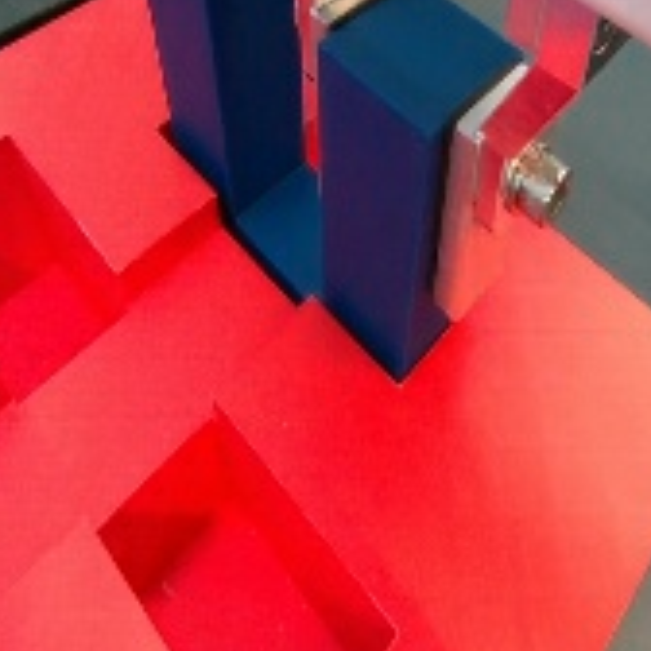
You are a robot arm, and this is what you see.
range to the spot at 156,420 ... 15.8 cm.
the spot at 284,497 camera depth ... 14.1 cm.
the spot at 478,381 depth ... 15.1 cm.
the spot at 75,67 range from camera ... 21.3 cm.
